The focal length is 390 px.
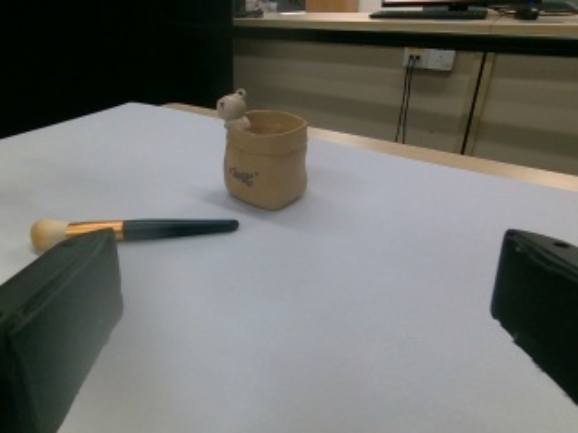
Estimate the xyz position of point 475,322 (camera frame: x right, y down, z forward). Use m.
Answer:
(0.118, 0.067, 0.253)

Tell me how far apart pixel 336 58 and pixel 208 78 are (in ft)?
1.746

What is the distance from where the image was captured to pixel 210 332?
9.54 inches

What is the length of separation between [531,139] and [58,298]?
1.619m

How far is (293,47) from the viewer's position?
5.455 ft

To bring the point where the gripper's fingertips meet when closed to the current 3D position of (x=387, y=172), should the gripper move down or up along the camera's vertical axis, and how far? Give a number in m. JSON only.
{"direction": "up", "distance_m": 0.059}

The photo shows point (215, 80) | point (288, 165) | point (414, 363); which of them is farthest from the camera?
point (215, 80)

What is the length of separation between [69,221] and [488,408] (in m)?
0.358

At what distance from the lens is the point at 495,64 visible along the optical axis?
1.354 metres

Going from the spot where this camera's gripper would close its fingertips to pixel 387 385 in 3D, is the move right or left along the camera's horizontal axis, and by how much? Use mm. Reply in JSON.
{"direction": "right", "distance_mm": 49}

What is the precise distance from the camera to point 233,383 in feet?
0.694

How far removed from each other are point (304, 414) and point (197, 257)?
0.154 meters

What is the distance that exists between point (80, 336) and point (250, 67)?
1.889 m

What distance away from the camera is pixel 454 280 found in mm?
287

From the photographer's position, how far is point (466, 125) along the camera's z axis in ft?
4.836

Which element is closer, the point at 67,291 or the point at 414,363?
the point at 67,291

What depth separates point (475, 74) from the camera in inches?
54.81

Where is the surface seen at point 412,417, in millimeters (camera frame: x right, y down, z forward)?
(61, 100, 197)

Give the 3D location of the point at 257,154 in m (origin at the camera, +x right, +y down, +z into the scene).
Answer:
(-0.029, -0.055, 0.348)

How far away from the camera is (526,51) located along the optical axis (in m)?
0.989

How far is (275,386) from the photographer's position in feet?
0.691

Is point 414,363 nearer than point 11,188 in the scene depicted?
Yes

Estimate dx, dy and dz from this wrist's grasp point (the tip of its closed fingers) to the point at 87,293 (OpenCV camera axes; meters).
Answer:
(-0.042, 0.006, -0.040)

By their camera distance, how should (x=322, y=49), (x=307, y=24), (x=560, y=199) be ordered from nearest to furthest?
1. (x=560, y=199)
2. (x=307, y=24)
3. (x=322, y=49)

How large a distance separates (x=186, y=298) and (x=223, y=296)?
2.5 centimetres

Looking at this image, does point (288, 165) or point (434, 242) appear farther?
point (288, 165)

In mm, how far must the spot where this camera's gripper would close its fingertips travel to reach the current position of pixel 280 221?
248
